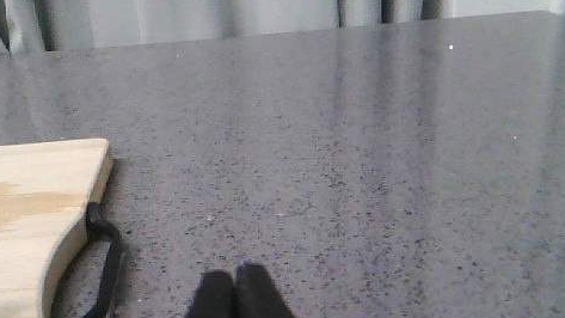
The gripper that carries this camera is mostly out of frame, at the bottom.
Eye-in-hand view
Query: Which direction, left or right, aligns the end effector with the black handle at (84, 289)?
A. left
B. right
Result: A
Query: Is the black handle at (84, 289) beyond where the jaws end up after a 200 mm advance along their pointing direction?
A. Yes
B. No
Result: B
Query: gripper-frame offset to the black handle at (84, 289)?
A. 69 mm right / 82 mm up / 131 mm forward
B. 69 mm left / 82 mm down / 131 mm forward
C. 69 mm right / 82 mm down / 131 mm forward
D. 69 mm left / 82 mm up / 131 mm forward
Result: B
